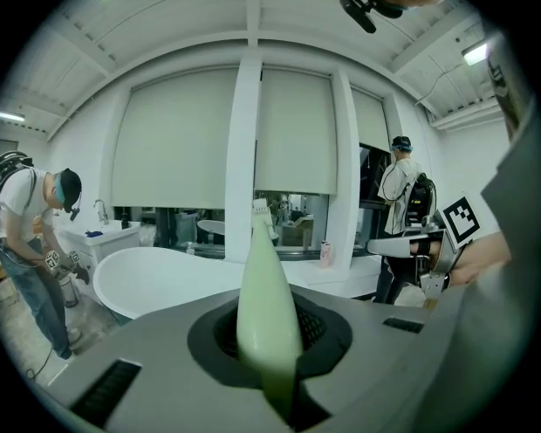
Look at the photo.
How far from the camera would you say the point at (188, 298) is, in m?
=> 0.825 metres
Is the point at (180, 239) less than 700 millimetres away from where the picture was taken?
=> No
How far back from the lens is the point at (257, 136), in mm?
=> 1059 millimetres
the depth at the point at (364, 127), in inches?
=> 45.2 inches
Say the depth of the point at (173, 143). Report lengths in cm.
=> 98.7 centimetres
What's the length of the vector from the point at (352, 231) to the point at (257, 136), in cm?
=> 117.2 centimetres
